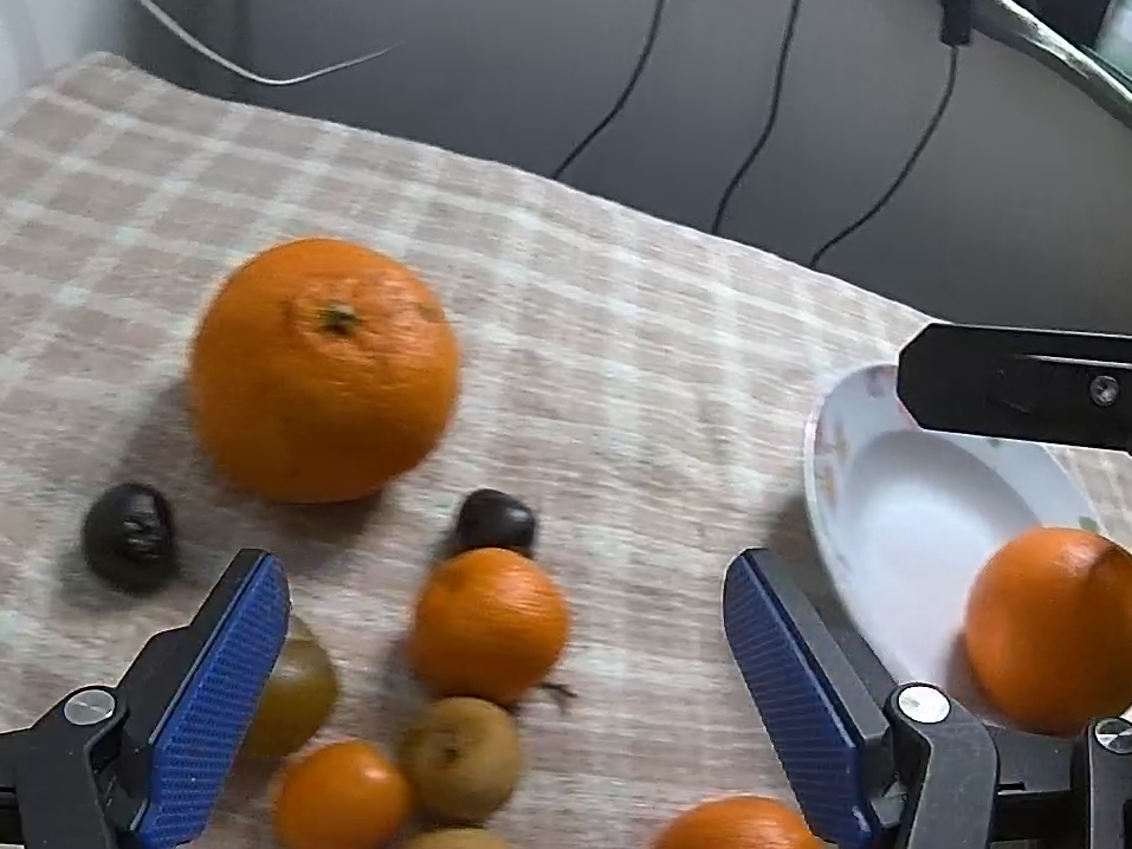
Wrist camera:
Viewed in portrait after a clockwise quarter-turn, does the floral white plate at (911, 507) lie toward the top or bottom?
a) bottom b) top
a
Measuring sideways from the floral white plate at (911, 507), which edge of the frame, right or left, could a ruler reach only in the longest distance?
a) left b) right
a
